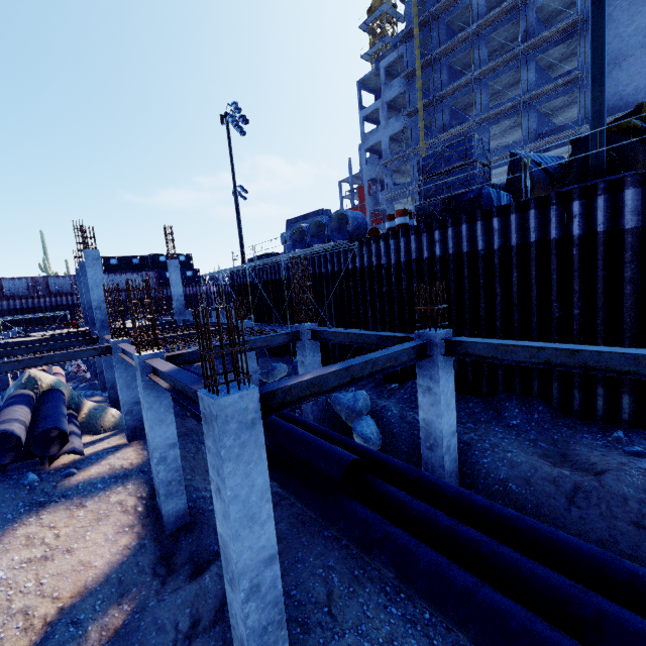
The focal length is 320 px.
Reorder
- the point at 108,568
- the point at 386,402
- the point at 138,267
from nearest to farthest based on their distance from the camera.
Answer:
the point at 108,568 → the point at 386,402 → the point at 138,267

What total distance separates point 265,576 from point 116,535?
6.01 metres

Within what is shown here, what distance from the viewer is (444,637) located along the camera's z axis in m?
5.73

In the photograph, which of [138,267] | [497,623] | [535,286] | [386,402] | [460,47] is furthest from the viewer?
[138,267]

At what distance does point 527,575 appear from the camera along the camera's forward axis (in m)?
4.34

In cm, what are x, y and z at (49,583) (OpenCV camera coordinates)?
(-584, 559, 691)

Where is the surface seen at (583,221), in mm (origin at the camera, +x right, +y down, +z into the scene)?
(6797, -2643, 8414)

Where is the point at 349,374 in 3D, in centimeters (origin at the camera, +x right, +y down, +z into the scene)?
(48, 94, 582)

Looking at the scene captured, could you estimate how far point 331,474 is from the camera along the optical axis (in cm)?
636

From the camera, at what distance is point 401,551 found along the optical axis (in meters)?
4.93

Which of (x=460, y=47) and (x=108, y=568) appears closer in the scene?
(x=108, y=568)

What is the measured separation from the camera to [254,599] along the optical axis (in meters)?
4.41

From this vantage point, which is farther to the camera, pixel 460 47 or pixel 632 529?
pixel 460 47

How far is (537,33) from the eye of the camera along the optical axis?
29031 millimetres

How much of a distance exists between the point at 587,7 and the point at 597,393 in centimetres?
3338

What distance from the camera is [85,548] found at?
25.3ft

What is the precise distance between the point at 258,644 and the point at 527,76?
39834 mm

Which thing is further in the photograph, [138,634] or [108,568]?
[108,568]

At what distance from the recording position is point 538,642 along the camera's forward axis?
11.7 feet

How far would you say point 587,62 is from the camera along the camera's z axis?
2527cm

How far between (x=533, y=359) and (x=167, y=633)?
8.39 meters

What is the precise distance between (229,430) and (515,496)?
674 cm

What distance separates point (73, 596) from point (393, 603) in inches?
261
